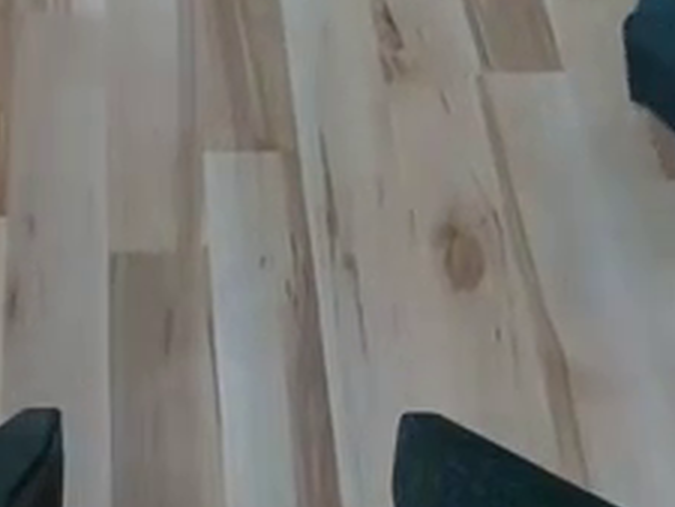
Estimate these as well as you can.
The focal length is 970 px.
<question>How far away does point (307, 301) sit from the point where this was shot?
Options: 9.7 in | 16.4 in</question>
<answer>16.4 in</answer>
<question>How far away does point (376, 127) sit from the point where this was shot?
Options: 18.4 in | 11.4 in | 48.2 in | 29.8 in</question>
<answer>18.4 in</answer>
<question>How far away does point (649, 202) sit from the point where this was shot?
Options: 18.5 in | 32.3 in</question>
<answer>18.5 in</answer>
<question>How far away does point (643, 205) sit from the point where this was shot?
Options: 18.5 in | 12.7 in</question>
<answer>18.5 in</answer>
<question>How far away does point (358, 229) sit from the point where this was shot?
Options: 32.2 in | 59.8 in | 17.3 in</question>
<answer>17.3 in</answer>
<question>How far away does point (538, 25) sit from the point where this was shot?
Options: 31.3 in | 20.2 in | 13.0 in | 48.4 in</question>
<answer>20.2 in</answer>
